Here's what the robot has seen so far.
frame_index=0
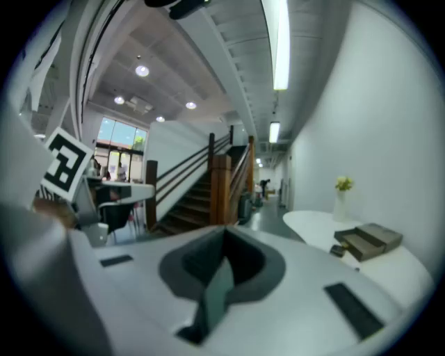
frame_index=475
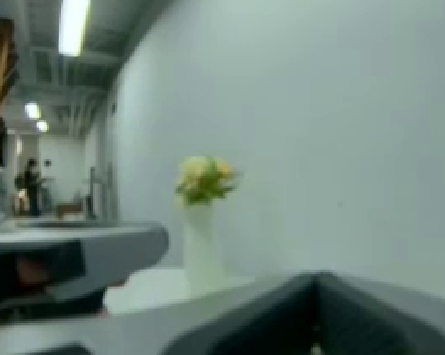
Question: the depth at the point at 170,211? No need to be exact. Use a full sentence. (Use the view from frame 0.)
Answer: The scene depth at the point at 170,211 is 2.0 m.

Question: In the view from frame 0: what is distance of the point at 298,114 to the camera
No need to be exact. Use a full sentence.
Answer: The point at 298,114 is at a depth of 2.1 m.

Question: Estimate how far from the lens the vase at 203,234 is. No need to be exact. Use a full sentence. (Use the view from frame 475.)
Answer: The scene depth at the vase at 203,234 is 0.6 m.

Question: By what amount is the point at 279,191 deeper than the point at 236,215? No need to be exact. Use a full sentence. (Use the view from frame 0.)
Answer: Compared with the point at 236,215, the point at 279,191 is farther from the lens by 1.9 m.

